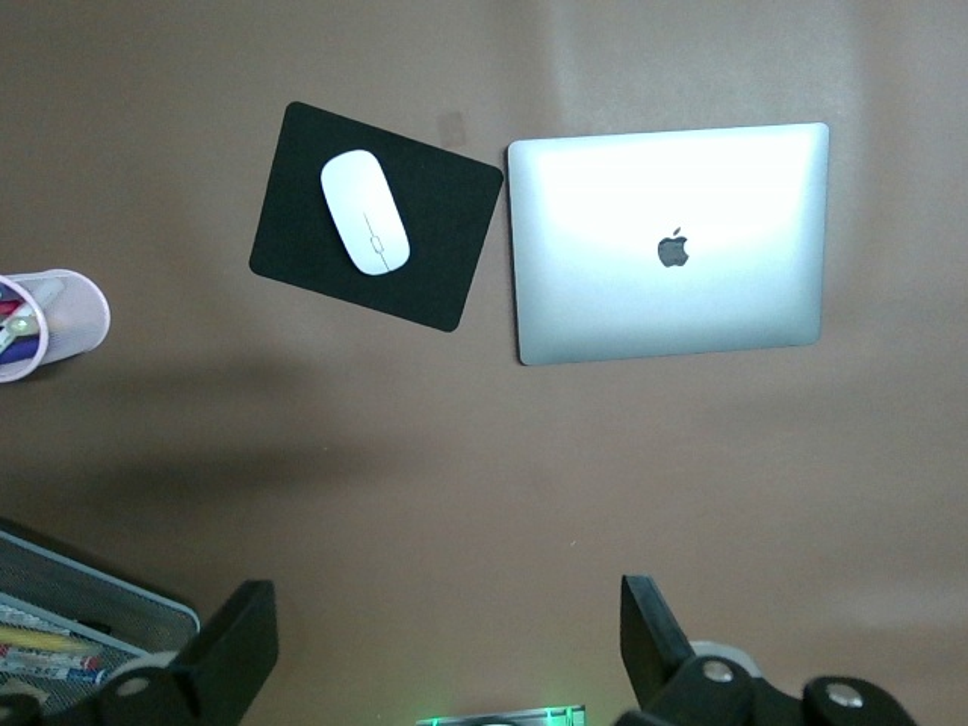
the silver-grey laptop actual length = 303 millimeters.
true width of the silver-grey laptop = 211 millimeters.
